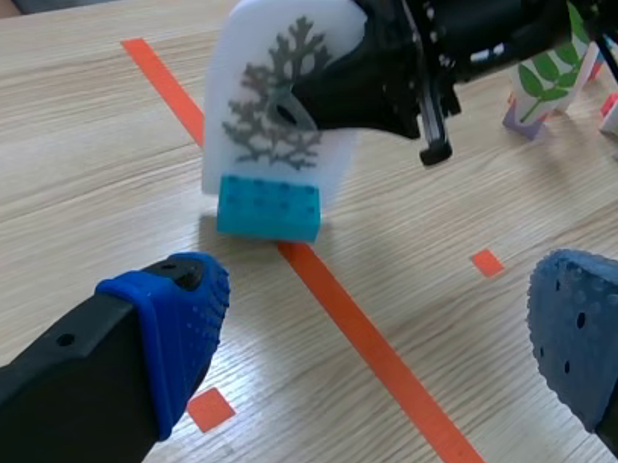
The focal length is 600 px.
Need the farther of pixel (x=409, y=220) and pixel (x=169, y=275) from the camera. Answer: Pixel (x=409, y=220) is the more distant one.
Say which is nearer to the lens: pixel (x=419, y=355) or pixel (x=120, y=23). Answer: That's pixel (x=419, y=355).
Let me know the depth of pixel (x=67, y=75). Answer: 47.9 cm.
